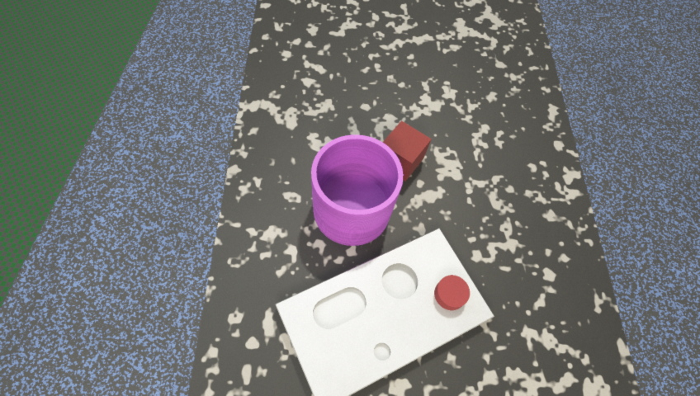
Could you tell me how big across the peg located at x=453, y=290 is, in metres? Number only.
0.018
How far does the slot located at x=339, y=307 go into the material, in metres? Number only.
0.004
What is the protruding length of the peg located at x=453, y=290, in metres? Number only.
0.008
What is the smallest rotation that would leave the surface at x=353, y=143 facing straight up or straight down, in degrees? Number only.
90
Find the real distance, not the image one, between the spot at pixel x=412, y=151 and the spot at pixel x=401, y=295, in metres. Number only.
0.091
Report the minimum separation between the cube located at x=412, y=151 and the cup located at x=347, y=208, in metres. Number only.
0.014
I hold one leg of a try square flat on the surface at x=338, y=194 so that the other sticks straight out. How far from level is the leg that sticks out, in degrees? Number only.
90
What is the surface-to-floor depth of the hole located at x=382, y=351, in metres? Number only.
0.003
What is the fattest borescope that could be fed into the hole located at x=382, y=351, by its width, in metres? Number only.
0.009
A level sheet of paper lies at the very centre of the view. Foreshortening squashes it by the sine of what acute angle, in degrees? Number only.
63
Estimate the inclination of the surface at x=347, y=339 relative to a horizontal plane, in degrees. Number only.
0
